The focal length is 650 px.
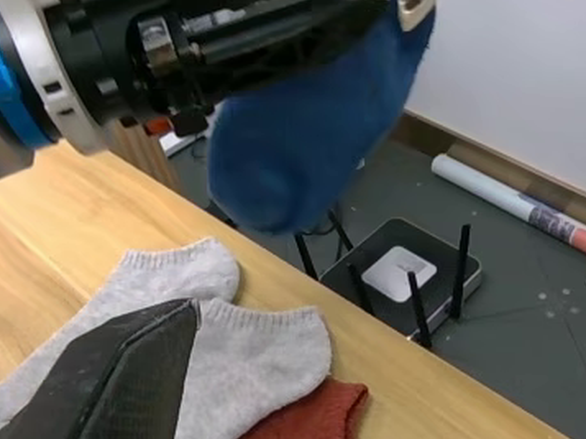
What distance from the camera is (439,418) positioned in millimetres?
325

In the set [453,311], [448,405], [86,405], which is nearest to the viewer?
[86,405]

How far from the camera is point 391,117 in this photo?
296mm

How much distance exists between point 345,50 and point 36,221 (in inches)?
14.58

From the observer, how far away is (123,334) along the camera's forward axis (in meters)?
0.081

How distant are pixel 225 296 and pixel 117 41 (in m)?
0.227

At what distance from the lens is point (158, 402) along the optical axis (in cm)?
8.6

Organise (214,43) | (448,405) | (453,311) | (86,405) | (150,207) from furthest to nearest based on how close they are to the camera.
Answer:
(453,311) > (150,207) > (448,405) > (214,43) > (86,405)

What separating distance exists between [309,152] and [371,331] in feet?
0.448

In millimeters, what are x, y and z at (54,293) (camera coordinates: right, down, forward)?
(-165, 52, 465)

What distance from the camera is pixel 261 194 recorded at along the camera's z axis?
30.6cm

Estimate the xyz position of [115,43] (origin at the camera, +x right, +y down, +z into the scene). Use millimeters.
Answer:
(-57, -57, 219)

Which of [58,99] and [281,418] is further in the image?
[281,418]

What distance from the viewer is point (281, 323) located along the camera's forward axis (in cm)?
38.9

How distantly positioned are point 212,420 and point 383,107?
0.188 meters

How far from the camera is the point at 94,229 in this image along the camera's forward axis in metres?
0.508

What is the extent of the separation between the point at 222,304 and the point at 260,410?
0.270ft

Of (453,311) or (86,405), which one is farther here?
(453,311)

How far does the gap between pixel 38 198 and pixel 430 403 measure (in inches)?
14.74

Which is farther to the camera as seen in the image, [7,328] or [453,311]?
[453,311]

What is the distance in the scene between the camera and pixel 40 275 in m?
0.481

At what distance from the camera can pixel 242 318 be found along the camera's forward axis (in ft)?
1.299

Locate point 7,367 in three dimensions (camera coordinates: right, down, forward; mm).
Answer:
(-181, 94, 424)
